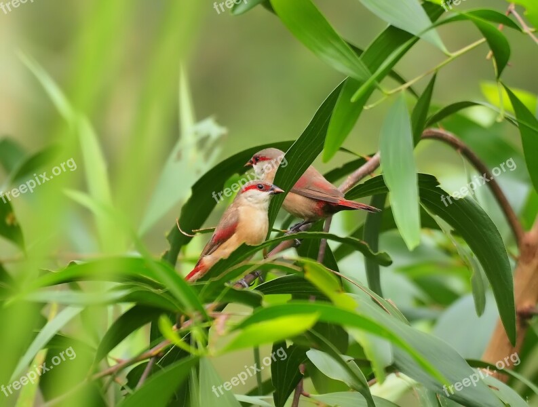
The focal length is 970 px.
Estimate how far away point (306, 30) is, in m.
0.729
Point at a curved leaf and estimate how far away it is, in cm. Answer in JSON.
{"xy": [469, 232], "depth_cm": 78.1}
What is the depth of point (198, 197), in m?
0.825
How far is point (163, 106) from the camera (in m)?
0.405
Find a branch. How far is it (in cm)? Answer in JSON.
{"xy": [342, 188], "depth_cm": 86.1}
